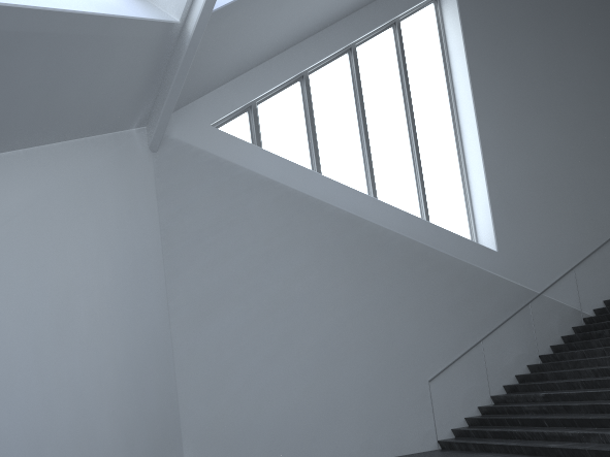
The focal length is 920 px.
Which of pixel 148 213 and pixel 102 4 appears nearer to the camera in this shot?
pixel 102 4

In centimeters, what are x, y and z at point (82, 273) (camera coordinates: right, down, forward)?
(-296, 60, 1194)

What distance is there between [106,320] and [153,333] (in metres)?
1.62

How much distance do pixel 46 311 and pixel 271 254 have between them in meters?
5.84

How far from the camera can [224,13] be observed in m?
14.6

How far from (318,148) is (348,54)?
227 cm

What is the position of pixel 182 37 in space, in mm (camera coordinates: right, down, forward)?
(-1867, -2898, 13867)

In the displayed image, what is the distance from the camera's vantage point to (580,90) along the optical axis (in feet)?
71.4

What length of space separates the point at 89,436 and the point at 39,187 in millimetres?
3231

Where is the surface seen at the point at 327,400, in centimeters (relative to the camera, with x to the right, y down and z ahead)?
(39, 303, 1609)

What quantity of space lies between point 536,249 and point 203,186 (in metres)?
7.91

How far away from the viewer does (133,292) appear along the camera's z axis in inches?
531

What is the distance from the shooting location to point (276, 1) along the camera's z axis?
15.6 meters

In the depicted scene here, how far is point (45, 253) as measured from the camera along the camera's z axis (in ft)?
36.3

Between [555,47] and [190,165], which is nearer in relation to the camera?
[190,165]

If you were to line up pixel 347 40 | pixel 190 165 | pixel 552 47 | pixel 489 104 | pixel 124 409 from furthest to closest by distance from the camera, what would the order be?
1. pixel 552 47
2. pixel 489 104
3. pixel 347 40
4. pixel 190 165
5. pixel 124 409

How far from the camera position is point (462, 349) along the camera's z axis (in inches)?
712

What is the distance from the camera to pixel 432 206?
19301 mm

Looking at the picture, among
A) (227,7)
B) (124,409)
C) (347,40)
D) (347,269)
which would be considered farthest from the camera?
(347,40)

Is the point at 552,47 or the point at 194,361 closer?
the point at 194,361

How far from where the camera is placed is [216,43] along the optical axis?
49.3ft

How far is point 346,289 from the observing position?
55.2 feet

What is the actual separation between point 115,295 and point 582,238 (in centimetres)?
1179
